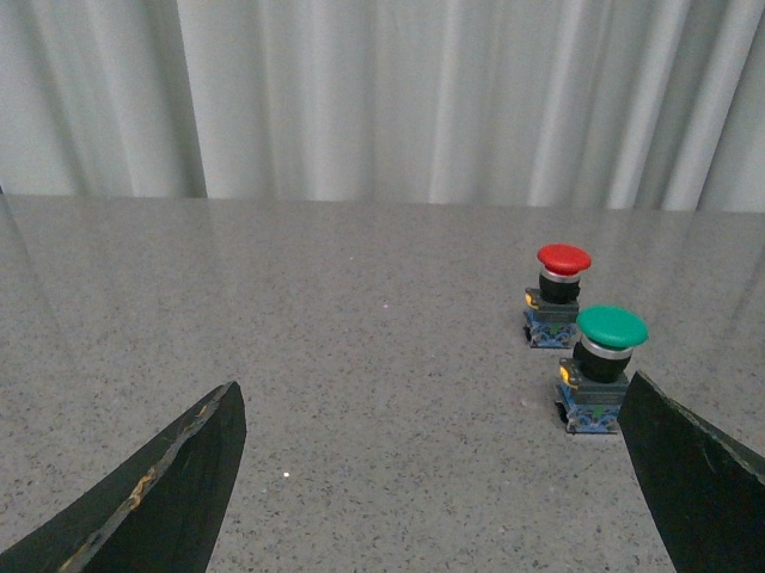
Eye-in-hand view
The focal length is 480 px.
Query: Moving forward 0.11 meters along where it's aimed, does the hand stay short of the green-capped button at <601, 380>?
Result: yes
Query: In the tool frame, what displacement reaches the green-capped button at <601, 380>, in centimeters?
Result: right 12.0 centimeters, down 11.3 centimeters, forward 13.7 centimeters
